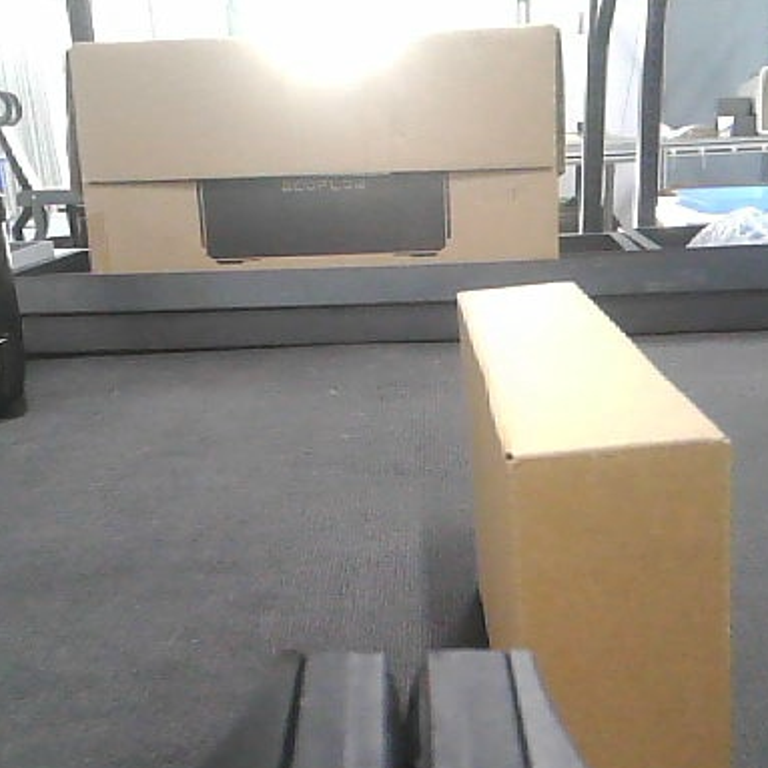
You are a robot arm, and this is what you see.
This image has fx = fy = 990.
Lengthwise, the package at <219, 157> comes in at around 46.7cm.
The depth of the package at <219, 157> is 96.5cm.
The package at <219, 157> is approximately 17.4cm in width.
